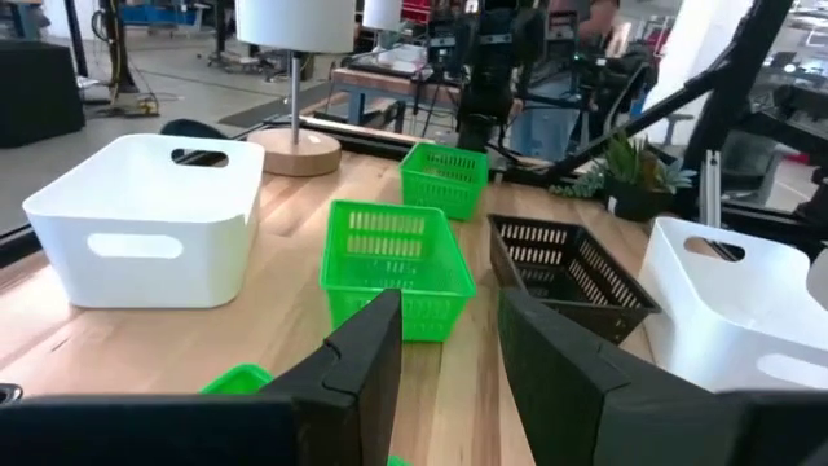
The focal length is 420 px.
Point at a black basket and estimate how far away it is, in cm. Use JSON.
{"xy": [553, 263], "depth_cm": 47.2}
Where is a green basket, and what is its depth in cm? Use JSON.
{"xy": [441, 180], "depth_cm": 54.0}
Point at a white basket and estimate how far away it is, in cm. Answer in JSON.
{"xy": [174, 245], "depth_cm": 31.4}
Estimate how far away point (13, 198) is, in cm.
211.8
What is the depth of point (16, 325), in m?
0.296
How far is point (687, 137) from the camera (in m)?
0.658
